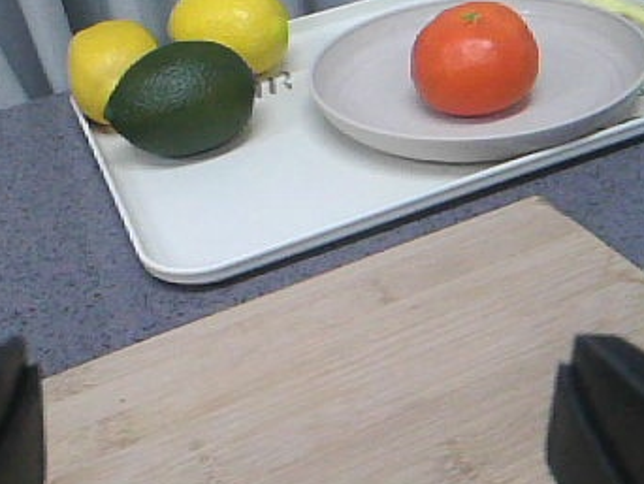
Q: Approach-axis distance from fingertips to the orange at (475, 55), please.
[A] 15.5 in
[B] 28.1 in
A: [A]
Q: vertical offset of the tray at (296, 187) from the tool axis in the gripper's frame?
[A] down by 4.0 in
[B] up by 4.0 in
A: [A]
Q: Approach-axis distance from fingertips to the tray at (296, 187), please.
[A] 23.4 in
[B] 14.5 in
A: [B]
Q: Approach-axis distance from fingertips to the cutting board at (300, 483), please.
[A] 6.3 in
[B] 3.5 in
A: [A]
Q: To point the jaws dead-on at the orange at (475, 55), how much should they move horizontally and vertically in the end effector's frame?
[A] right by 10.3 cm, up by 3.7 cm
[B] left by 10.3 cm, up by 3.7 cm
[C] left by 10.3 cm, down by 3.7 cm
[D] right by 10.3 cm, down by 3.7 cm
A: [D]
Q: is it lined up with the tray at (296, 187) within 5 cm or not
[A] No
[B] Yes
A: [A]
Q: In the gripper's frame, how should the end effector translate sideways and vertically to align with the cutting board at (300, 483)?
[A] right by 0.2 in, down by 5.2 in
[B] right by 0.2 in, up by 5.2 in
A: [A]
